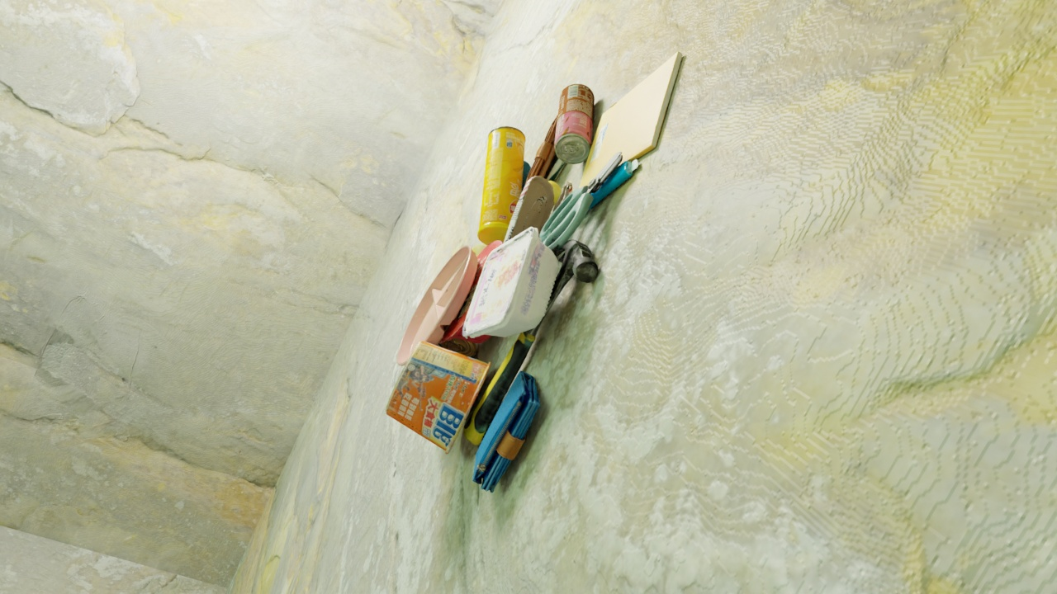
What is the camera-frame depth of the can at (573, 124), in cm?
119.6
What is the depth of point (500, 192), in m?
1.288
